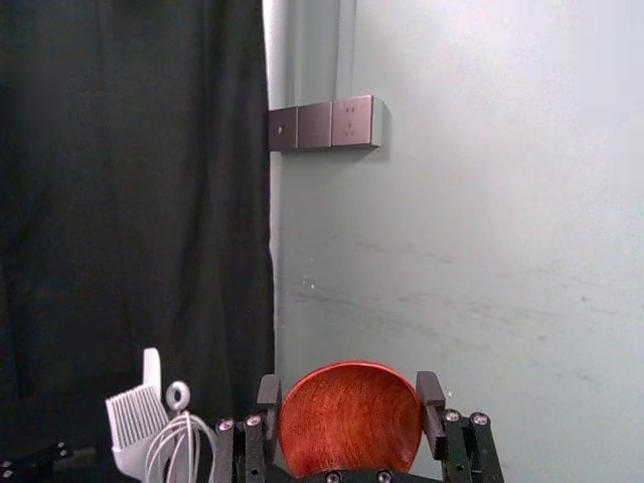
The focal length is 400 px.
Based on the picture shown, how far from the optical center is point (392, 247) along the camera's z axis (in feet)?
2.41

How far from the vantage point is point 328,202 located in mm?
820

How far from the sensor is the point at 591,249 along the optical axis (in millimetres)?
546

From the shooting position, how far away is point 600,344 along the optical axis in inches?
21.59

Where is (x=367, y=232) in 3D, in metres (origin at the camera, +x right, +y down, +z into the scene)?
(0.089, -0.018, 0.767)

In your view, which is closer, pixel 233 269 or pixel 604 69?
pixel 604 69

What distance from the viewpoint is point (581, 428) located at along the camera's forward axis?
22.46 inches

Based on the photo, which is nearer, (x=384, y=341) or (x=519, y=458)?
(x=519, y=458)

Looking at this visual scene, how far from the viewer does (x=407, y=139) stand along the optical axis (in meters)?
0.70

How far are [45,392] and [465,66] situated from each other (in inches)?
36.00

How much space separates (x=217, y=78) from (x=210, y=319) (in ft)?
1.68

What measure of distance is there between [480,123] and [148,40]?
0.61 meters

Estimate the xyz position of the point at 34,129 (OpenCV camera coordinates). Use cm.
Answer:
(-47.3, -18.7, 64.7)

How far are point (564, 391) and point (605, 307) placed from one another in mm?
141

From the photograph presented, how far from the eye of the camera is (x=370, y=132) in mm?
703

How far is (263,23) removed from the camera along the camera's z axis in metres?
0.84

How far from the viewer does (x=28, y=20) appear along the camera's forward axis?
62.3cm

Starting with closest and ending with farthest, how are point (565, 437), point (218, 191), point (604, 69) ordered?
point (604, 69) → point (565, 437) → point (218, 191)

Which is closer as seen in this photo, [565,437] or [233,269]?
[565,437]

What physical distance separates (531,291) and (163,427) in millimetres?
543

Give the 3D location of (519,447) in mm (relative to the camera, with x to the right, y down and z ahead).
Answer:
(315, 326, 624)

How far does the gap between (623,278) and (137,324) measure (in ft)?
2.72

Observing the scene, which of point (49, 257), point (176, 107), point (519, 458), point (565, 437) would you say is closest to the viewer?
point (565, 437)
